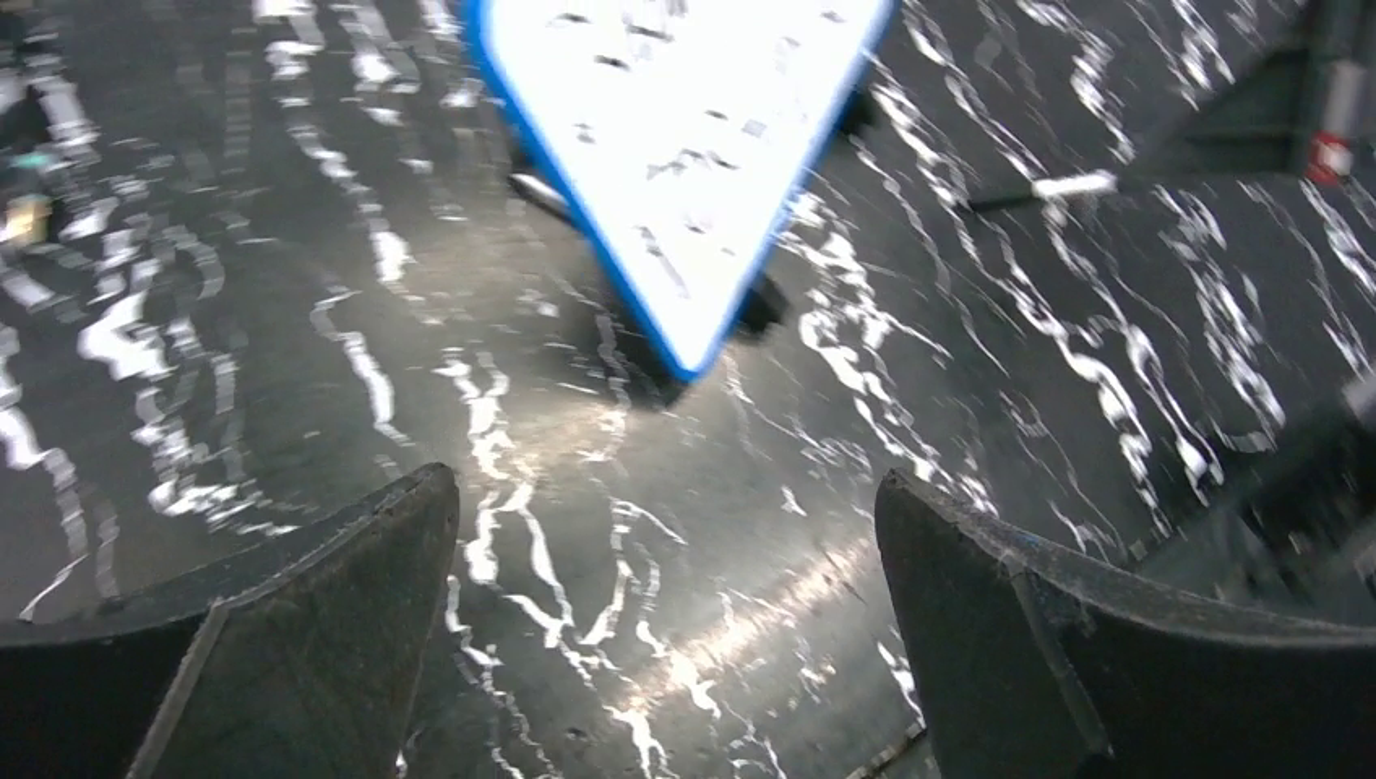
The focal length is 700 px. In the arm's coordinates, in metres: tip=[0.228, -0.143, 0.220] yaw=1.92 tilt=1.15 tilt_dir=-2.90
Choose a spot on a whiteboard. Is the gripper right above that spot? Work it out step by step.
Whiteboard: pixel (670, 98)
Going straight down, the gripper lands at: (572, 538)
Offset right in the image ≈ 0.018 m
Offset up in the image ≈ 0.157 m
Image right, in the arm's axes = (cos(yaw), sin(yaw)) = (cos(1.92), sin(1.92)) = (-0.342, 0.940)
Image up, in the arm's axes = (-sin(yaw), cos(yaw)) = (-0.940, -0.342)
Move = offset right × image right + offset up × image up = 0.018 × (-0.342, 0.940) + 0.157 × (-0.940, -0.342) = (-0.154, -0.037) m
New position = tip + move = (0.228, -0.143) + (-0.154, -0.037) = (0.074, -0.180) m
Length of the move = √((-0.154)² + (-0.037)²) = 0.158 m
Lined up (within 0.02 m)? 0.158 ≥ 0.02, so no
